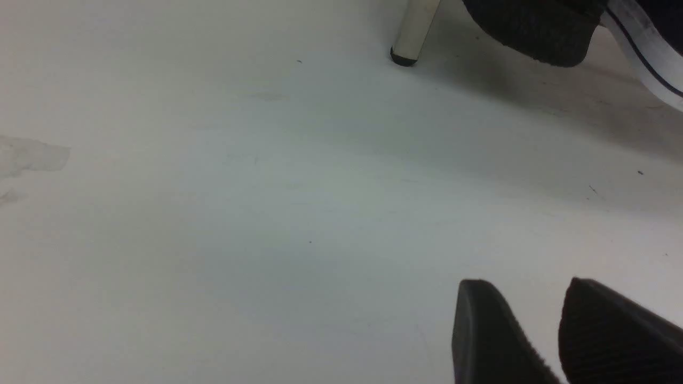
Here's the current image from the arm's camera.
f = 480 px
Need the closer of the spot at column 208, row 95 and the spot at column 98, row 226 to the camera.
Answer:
The spot at column 98, row 226
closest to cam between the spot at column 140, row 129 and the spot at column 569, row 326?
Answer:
The spot at column 569, row 326
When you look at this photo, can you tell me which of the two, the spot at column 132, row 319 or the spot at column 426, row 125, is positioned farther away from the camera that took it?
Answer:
The spot at column 426, row 125
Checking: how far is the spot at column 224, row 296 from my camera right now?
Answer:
Around 229 millimeters
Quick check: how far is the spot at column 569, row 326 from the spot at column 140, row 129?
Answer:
Around 252 millimeters
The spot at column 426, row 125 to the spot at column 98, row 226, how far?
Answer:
Around 230 millimeters
